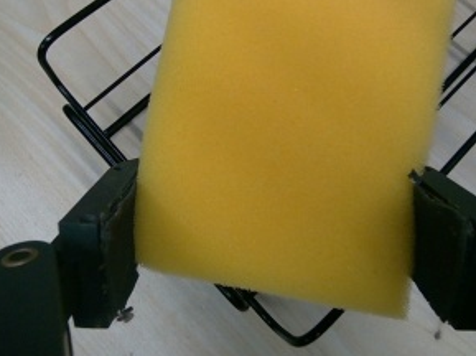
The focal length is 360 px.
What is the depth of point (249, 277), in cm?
8.6
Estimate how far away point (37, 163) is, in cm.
18.7
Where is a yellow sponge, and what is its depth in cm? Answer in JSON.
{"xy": [297, 89], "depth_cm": 8.7}
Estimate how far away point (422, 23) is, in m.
0.09
